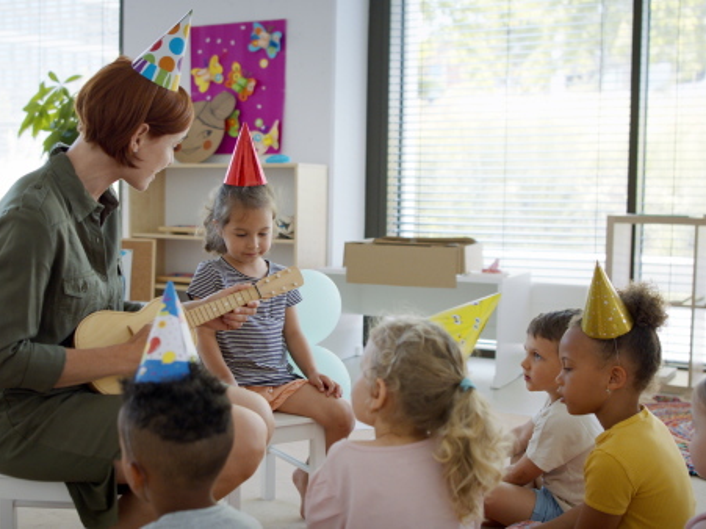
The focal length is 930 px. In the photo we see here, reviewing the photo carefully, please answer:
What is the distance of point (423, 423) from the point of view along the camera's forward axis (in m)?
1.56

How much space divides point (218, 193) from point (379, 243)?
1842mm

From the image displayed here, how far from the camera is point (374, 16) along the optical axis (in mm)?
5101

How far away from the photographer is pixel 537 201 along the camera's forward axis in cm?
485

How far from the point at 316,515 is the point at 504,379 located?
9.43 feet

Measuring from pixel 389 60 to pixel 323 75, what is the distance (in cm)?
49

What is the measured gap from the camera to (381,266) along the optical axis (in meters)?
4.23

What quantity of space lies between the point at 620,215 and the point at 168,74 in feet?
9.61

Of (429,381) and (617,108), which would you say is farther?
(617,108)

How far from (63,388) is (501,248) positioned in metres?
3.51

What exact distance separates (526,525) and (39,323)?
1.10 m

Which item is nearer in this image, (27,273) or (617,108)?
(27,273)

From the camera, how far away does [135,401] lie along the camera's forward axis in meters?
1.25

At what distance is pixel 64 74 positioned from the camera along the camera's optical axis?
5801mm

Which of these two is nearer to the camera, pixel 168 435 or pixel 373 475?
pixel 168 435

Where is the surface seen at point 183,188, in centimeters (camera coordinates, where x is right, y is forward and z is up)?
(-96, 525, 43)

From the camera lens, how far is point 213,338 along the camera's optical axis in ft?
7.58

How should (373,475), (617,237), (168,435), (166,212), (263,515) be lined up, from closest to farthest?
(168,435)
(373,475)
(263,515)
(617,237)
(166,212)

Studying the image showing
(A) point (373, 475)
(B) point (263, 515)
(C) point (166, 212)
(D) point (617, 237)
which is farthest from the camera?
(C) point (166, 212)

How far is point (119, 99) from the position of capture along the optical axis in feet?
5.93

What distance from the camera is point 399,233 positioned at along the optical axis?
5236 millimetres

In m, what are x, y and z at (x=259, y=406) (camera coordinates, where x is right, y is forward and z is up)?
(-0.20, 2.01, -0.31)

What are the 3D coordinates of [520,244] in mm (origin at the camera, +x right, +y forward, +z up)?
(877, 4918, 103)
